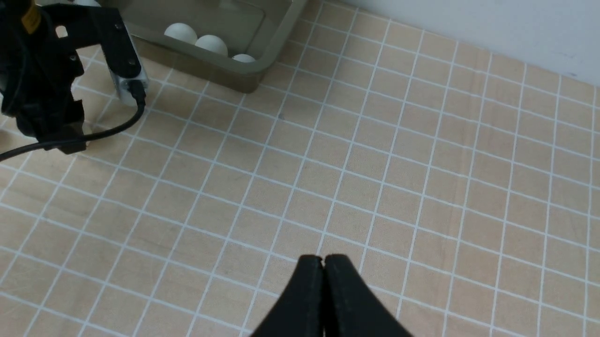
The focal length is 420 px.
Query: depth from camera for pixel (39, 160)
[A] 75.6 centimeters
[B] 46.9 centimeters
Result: B
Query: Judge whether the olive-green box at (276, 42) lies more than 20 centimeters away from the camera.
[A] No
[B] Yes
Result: B
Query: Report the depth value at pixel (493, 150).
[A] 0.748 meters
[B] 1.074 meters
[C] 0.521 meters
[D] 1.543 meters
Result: C
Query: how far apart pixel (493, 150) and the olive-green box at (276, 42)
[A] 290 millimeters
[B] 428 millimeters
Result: A
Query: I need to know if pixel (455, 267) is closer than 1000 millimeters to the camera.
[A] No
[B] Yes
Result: B
